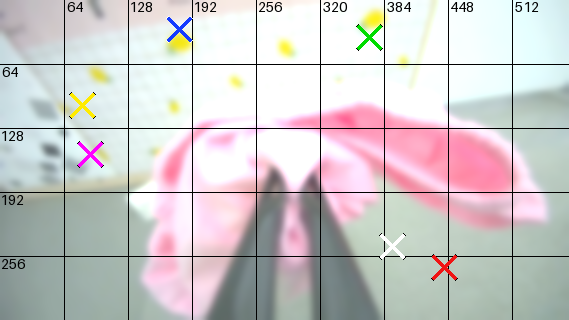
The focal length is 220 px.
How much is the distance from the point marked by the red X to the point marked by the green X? 67.0 cm
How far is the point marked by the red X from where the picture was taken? 30.2 cm
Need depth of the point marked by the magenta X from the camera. 85.0 cm
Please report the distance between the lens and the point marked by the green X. 70.0 cm
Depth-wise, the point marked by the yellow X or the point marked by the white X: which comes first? the point marked by the white X
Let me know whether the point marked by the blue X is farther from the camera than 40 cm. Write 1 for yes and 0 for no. 1
